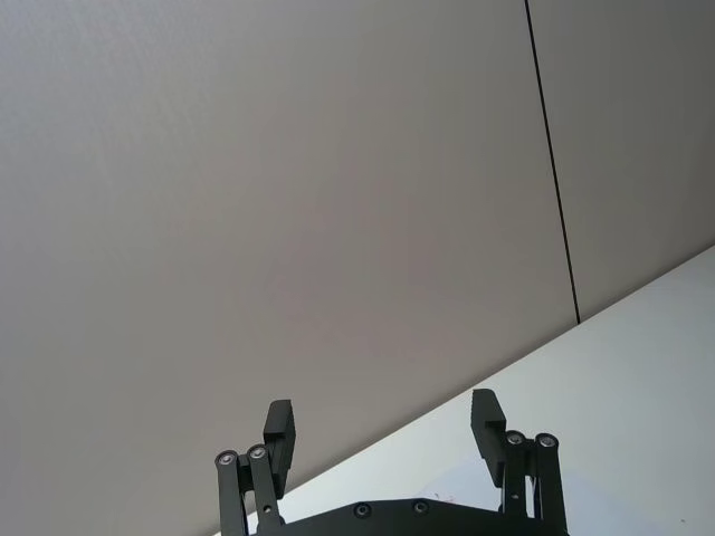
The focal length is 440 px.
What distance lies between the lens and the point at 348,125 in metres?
0.394

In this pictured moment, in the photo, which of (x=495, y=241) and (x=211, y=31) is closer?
(x=211, y=31)

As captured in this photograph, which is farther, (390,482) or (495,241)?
(495,241)

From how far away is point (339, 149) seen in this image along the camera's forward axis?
0.394 m

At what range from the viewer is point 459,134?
451 millimetres

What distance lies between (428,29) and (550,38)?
0.166 m

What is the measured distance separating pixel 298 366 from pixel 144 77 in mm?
270

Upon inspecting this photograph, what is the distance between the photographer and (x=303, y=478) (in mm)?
433

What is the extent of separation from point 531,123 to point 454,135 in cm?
11.1

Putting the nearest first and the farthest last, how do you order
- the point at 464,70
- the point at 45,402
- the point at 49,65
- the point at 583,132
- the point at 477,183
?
the point at 49,65 → the point at 45,402 → the point at 464,70 → the point at 477,183 → the point at 583,132

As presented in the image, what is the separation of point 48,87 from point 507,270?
0.461m

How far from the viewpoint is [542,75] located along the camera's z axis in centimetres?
48.8

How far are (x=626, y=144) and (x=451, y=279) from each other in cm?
32.1

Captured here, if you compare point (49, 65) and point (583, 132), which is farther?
point (583, 132)

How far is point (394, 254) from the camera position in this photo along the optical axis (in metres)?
0.441

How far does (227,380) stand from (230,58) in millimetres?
266

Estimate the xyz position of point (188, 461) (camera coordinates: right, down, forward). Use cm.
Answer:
(-14.7, 16.8, 38.2)

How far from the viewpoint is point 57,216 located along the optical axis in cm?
30.8

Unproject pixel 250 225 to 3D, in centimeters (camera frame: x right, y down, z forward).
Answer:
(-8.9, -3.8, 37.1)

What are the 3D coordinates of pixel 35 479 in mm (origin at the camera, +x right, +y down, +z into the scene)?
(-245, 160, 331)

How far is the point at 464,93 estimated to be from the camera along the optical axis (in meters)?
0.444

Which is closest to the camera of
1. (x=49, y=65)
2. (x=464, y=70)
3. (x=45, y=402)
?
(x=49, y=65)

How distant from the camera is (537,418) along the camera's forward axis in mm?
371
